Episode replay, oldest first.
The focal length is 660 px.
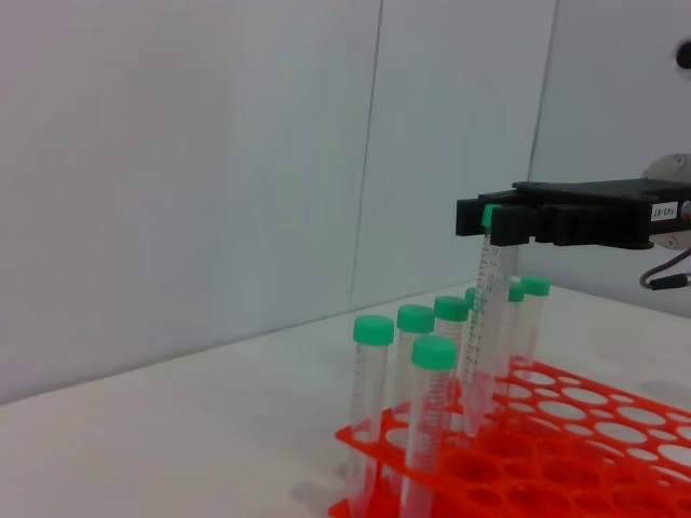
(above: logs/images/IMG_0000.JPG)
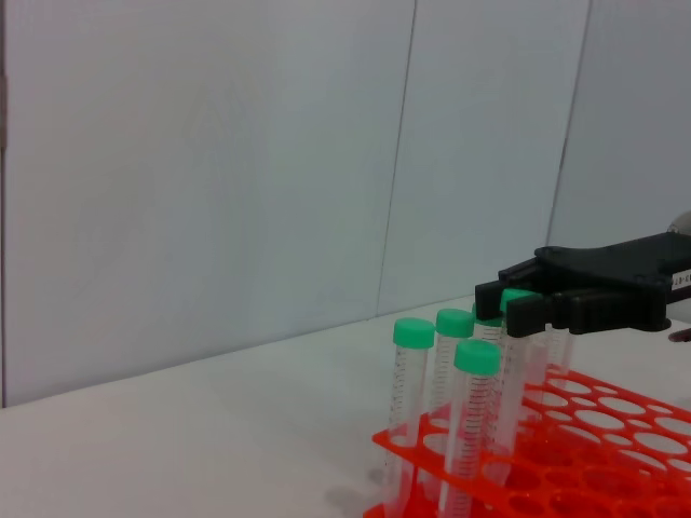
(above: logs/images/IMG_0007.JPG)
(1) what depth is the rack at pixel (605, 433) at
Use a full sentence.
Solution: The photo places the rack at pixel (605, 433) at a depth of 389 mm.
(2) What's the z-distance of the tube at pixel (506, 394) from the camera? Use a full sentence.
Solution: The tube at pixel (506, 394) is at a depth of 351 mm.
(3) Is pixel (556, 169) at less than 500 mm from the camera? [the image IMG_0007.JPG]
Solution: no
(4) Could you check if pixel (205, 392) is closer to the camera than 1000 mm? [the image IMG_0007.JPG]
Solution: yes
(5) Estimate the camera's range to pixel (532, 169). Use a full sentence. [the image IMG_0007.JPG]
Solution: Pixel (532, 169) lies at roughly 904 mm from the camera.
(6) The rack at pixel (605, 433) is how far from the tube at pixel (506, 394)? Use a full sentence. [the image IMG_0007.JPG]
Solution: A string stretched from the tube at pixel (506, 394) to the rack at pixel (605, 433) would measure 83 mm.
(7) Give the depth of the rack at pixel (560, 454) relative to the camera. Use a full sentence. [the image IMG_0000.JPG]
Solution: Relative to the camera, the rack at pixel (560, 454) sits at a depth of 356 mm.
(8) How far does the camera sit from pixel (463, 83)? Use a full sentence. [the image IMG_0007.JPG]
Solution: The depth of pixel (463, 83) is 742 mm.
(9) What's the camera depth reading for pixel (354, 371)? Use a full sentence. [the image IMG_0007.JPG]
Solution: Pixel (354, 371) sits 575 mm from the camera.
